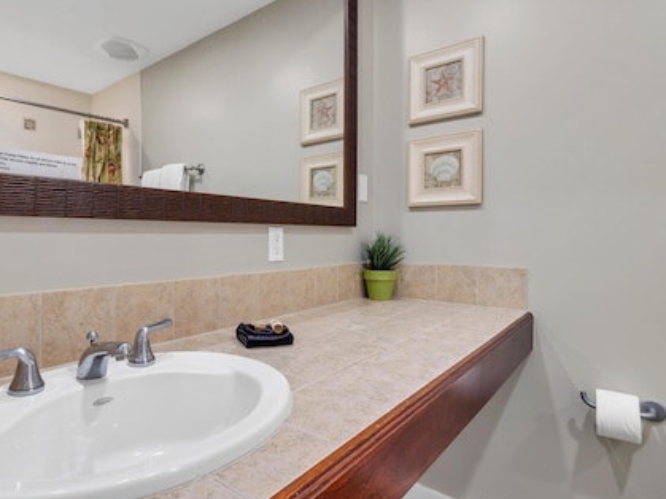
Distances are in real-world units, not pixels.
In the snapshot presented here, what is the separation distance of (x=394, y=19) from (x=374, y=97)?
32 centimetres

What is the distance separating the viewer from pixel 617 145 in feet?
4.45

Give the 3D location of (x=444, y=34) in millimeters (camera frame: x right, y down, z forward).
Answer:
(404, -819, 1645)

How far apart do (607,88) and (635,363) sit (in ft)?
2.74

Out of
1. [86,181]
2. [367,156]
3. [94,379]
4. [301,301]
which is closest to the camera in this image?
[94,379]

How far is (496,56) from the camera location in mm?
1546

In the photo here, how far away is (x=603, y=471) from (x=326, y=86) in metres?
1.57

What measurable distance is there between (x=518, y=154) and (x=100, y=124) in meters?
1.32

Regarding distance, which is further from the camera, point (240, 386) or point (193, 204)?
point (193, 204)

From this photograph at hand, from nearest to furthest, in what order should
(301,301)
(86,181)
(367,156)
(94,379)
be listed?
(94,379)
(86,181)
(301,301)
(367,156)

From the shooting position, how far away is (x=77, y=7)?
77 cm

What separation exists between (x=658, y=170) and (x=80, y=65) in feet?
5.03

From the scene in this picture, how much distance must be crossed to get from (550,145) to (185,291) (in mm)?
1265

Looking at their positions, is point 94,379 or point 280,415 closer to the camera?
point 280,415

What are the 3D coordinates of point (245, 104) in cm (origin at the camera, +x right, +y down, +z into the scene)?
(-28, -44, 121)

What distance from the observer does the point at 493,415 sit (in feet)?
5.03

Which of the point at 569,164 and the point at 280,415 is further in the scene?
the point at 569,164

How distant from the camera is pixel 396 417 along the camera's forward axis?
1.97 ft

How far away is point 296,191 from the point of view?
1.39 meters

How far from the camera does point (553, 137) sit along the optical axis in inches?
57.1

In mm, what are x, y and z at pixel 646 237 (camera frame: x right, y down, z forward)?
(892, -29, 1314)

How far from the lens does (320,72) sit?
1.52 meters

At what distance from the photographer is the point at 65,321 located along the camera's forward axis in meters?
0.72
